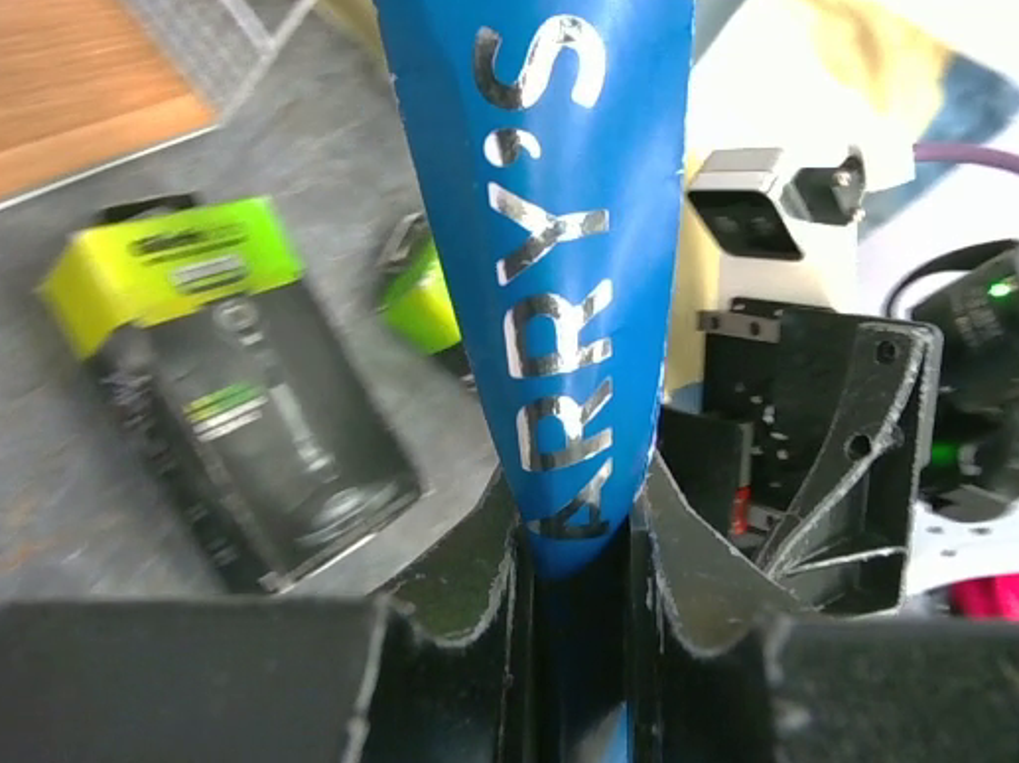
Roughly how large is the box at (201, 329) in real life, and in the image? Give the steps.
Actual size ≈ 19.7 cm
Opposite edges: (130, 203), (331, 559)
Apparent size = √((331 - 130)² + (559 - 203)²) = 409 px
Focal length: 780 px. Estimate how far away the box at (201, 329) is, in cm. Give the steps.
Depth = focal length · actual size / apparent size = 780 · 19.7 / 409 = 37.6 cm
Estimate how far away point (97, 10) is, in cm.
42.0
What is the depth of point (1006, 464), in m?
0.364
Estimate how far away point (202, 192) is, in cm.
44.1
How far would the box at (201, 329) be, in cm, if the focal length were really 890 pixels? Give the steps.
Depth = focal length · actual size / apparent size = 890 · 19.7 / 409 = 42.9 cm
